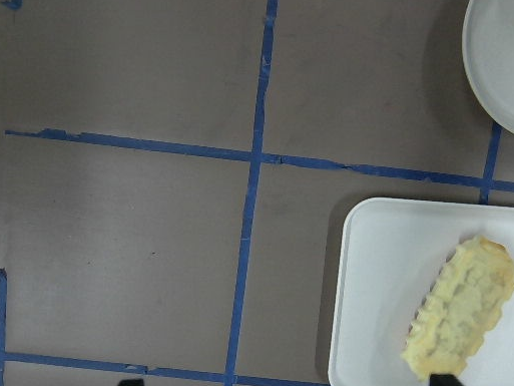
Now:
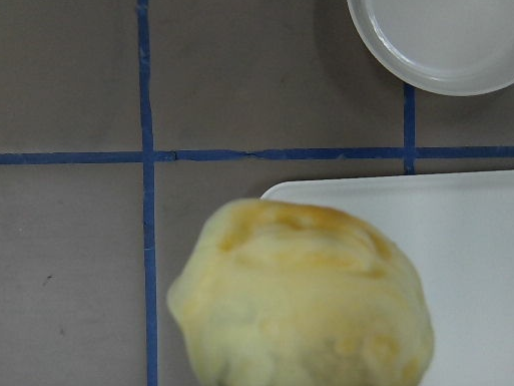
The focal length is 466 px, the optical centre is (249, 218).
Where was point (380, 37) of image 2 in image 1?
[483, 78]
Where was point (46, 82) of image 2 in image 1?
[171, 76]
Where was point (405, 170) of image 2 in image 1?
[480, 200]
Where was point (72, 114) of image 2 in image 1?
[192, 110]
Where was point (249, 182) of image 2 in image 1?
[342, 193]
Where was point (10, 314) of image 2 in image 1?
[114, 281]
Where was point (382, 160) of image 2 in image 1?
[462, 188]
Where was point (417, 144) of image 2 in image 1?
[494, 177]
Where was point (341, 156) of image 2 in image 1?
[427, 180]
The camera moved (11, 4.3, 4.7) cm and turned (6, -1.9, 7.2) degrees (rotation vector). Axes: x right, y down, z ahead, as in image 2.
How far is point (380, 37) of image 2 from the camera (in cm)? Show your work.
Match in image 1: (483, 78)
Lens distortion: small
Without the rotation = (483, 78) rotated by (-6, 1.9, -7.2) degrees = (479, 99)
Parallax in x = 479 - 380 = 99 px
Pixels from centre = 479 - 249 = 230 px
Depth = (focal length · move right - pixels from centre · move ahead) / parallax = (466 · 11 - 230 · 4.7) / 99 = (5126 - 1081) / 99 = 4045 / 99 = 40.9 cm
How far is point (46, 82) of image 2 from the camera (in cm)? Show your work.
Match in image 1: (171, 76)
Lens distortion: small
Without the rotation = (171, 76) rotated by (-6, 1.9, -7.2) degrees = (175, 138)
Parallax in x = 175 - 46 = 129 px
Pixels from centre = 175 - 249 = -74 px
Depth = (focal length · move right - pixels from centre · move ahead) / parallax = (466 · 11 - (-74) · 4.7) / 129 = (5126 - (-347.8)) / 129 = 5473.8 / 129 = 42.4 cm
